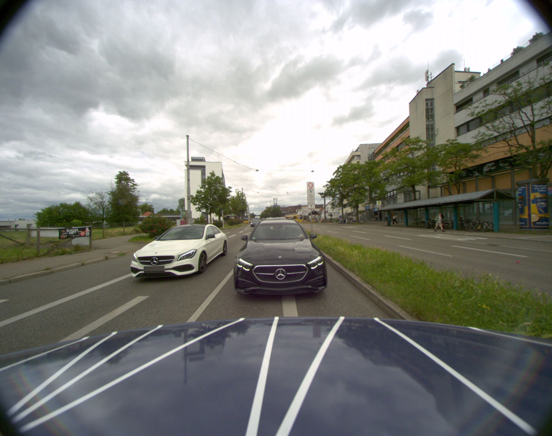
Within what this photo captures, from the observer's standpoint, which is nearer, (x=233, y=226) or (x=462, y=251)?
(x=462, y=251)

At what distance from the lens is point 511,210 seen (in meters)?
20.9

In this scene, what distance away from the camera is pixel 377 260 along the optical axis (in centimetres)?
537

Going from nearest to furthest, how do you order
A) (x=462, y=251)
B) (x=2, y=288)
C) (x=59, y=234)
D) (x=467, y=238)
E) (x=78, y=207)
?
(x=2, y=288) → (x=59, y=234) → (x=462, y=251) → (x=467, y=238) → (x=78, y=207)

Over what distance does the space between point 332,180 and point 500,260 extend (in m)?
39.2

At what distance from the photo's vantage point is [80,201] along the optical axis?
40.0 metres

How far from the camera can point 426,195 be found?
115 feet

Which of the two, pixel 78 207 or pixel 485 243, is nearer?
pixel 485 243

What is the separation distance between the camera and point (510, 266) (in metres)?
6.76

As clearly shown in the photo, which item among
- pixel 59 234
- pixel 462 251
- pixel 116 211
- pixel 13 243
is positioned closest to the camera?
pixel 59 234

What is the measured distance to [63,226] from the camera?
36.5m

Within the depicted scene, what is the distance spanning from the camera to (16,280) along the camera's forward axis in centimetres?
565

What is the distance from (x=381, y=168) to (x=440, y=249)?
975 inches

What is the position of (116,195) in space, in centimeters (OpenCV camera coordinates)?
(-3999, -605, 4816)

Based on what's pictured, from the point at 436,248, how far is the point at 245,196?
4886 centimetres

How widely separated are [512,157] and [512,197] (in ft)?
14.9

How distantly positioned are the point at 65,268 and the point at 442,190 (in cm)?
4215

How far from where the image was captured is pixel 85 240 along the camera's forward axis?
10240 millimetres

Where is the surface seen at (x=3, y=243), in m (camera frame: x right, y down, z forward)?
(-17.03, 1.44, 12.07)

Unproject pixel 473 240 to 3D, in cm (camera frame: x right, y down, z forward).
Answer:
(1422, 147, 1400)

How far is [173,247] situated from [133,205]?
2135 inches

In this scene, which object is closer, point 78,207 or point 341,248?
point 341,248

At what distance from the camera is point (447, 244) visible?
12.0 meters
